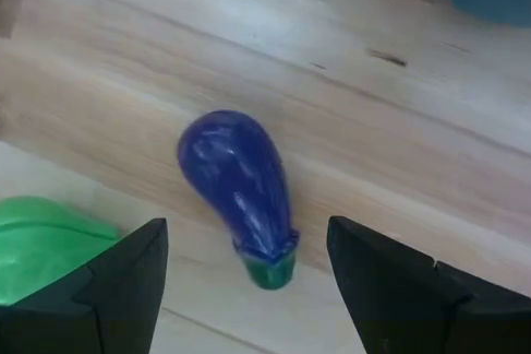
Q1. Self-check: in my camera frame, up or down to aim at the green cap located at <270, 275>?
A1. Down.

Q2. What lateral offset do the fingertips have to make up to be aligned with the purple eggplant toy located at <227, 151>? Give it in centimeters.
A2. 0.6 cm left.

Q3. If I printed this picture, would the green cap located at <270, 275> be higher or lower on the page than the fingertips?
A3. Lower.

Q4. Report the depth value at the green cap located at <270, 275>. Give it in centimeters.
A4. 13.5 cm.

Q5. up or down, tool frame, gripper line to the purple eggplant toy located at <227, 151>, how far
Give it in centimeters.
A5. 1.8 cm up.

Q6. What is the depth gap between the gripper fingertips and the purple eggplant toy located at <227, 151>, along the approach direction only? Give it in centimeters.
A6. 2.3 cm.

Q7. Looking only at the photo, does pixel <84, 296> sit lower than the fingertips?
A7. Yes.

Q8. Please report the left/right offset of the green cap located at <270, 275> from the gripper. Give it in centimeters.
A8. 1.1 cm right.

